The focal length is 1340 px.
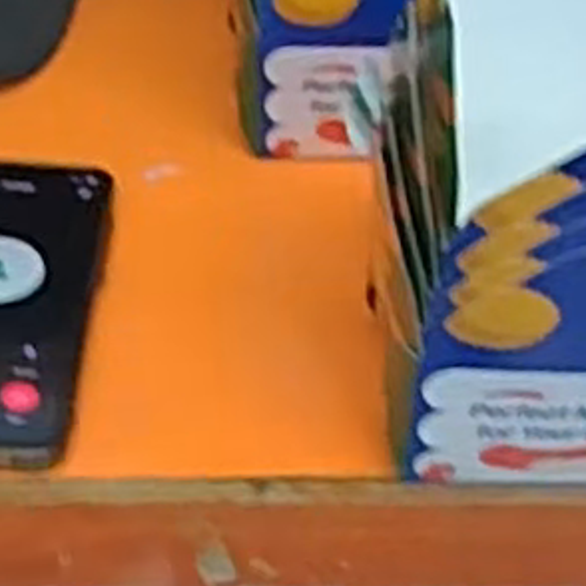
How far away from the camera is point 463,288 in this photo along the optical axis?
38.9 cm

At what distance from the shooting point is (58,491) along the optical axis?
0.450 metres

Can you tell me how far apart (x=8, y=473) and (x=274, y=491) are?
3.63 inches

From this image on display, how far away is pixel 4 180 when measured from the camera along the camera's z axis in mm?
550

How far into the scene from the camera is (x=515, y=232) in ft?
1.226

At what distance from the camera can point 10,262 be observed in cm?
51.1

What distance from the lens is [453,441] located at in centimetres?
44.2

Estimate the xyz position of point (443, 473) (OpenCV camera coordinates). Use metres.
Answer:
(0.051, 0.061, 0.455)

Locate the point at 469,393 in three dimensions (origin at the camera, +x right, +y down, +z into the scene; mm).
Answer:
(55, 32, 425)

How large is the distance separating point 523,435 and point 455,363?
0.153 feet

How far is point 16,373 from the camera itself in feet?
1.540

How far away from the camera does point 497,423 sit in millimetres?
436

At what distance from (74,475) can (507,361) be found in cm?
14.9

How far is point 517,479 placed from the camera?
462mm

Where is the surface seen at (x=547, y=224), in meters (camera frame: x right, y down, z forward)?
(0.068, -0.018, 0.373)
